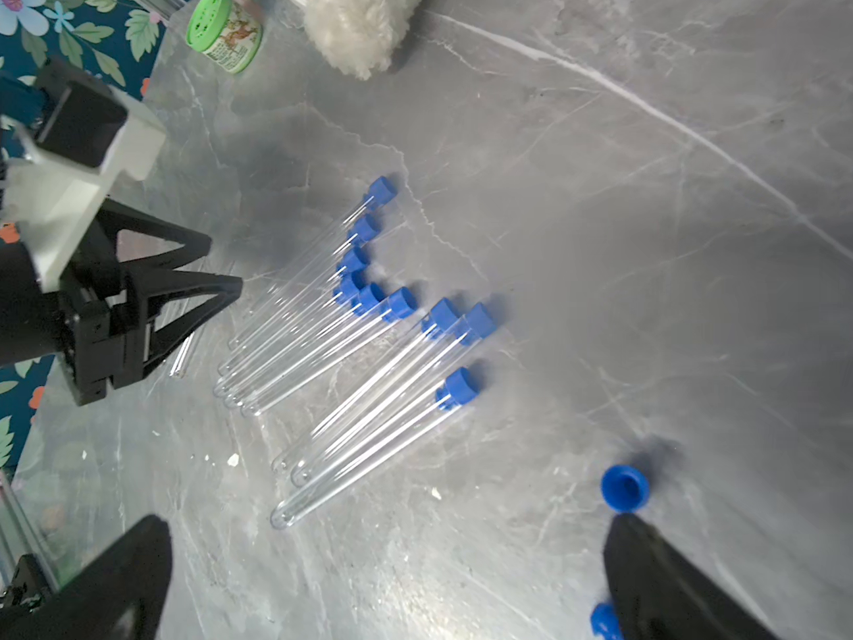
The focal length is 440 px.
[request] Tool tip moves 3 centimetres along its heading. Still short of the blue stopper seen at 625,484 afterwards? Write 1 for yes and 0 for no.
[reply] 1
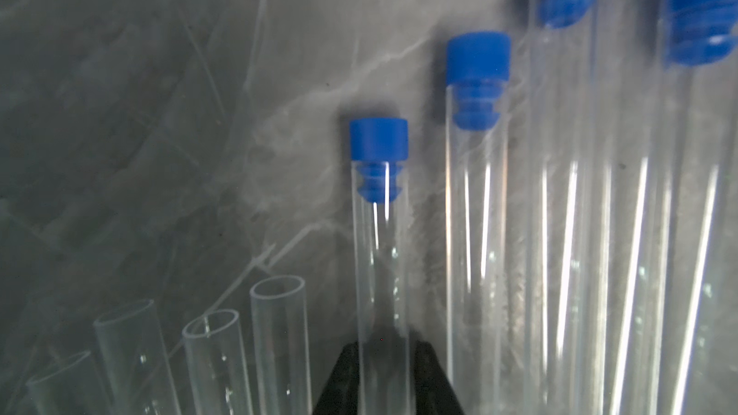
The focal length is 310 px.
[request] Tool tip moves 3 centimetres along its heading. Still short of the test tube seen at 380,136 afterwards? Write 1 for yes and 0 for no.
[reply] 0
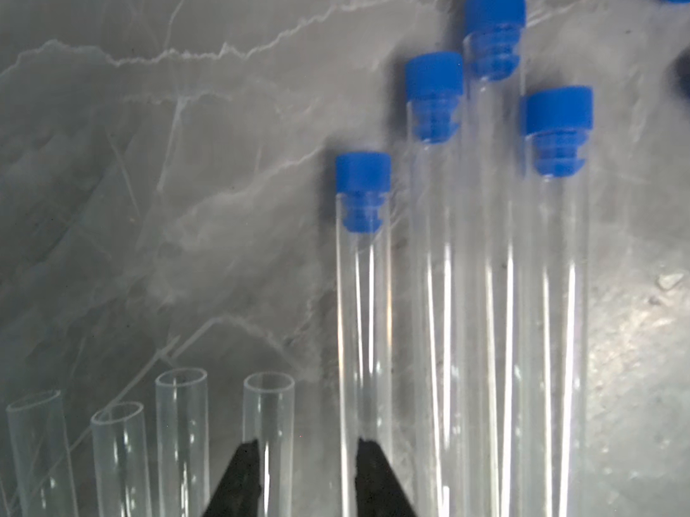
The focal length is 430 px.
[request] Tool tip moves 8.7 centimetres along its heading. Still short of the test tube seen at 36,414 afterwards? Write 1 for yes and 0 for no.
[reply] 0
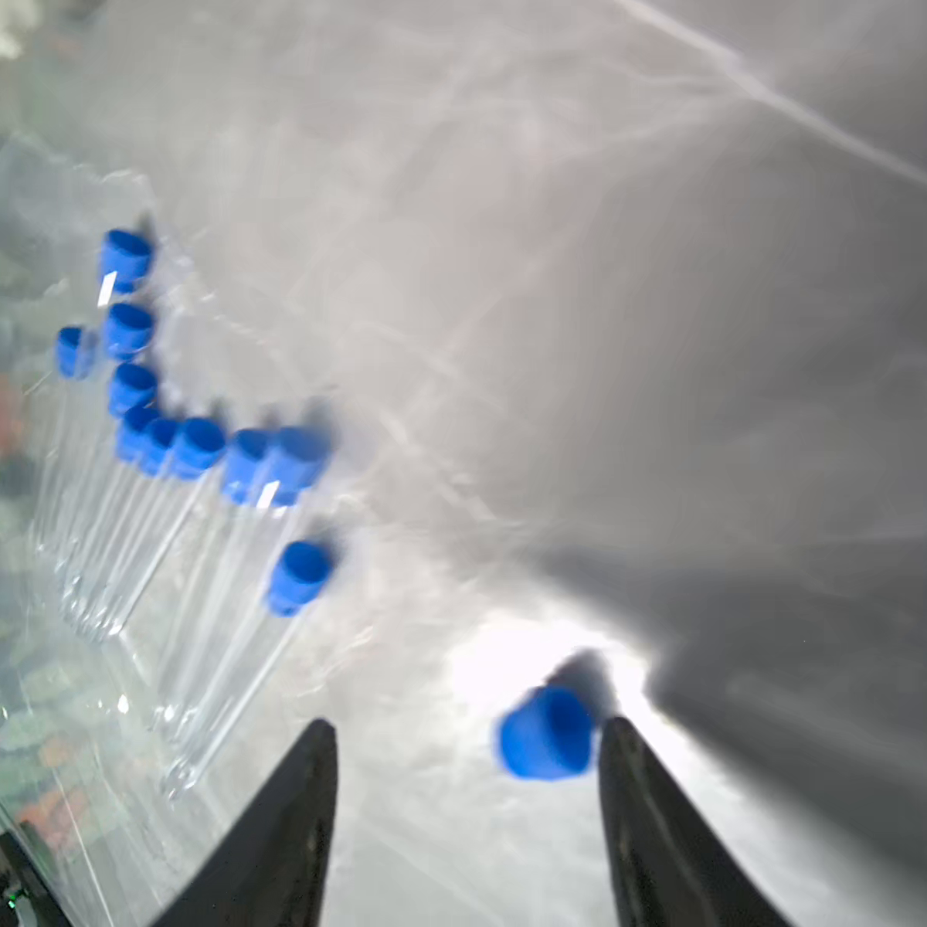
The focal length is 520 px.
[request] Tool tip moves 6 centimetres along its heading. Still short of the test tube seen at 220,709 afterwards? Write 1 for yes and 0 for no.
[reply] 1
